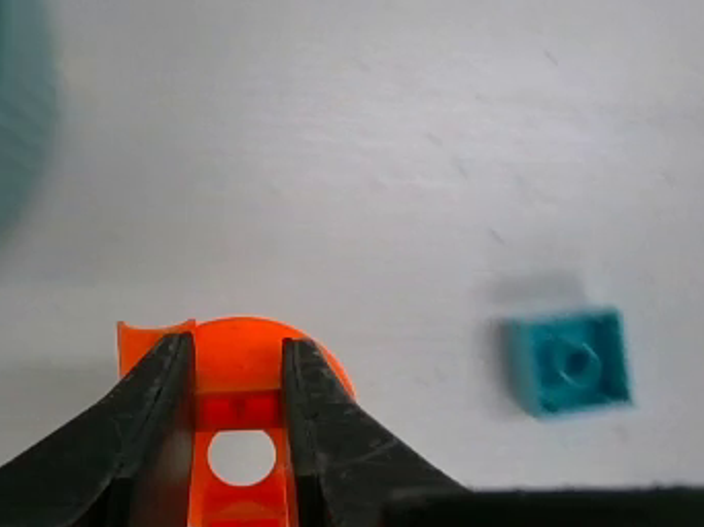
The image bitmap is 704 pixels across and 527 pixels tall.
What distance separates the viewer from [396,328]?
0.275 meters

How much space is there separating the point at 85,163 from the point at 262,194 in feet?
0.195

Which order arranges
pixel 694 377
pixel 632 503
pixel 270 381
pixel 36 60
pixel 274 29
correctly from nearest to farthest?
pixel 632 503 → pixel 270 381 → pixel 36 60 → pixel 274 29 → pixel 694 377

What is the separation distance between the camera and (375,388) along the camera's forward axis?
0.899 ft

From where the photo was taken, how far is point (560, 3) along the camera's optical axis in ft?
0.931

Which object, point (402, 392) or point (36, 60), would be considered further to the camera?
point (402, 392)

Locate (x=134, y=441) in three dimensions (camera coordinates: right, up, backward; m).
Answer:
(-0.026, -0.021, -0.094)

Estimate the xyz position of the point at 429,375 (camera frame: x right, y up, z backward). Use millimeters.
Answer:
(25, -38, -277)

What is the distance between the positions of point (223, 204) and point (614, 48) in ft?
0.475

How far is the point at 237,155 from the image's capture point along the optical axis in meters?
0.267

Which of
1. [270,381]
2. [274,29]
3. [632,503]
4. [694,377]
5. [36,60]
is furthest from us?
[694,377]

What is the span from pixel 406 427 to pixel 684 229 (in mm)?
118

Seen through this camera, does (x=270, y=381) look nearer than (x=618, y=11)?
Yes

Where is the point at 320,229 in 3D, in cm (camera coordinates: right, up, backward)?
(-1.1, 1.1, -27.1)

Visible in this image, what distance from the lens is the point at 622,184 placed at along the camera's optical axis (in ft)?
0.943

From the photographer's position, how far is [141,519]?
0.093 meters

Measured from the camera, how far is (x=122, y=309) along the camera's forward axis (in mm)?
261

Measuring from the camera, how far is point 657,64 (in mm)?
289

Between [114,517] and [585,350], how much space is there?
0.682 ft

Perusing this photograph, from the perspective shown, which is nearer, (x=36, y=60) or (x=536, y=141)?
(x=36, y=60)

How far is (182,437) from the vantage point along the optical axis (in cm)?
12.8

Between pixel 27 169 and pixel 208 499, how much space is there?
154 mm

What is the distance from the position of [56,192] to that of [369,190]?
104mm
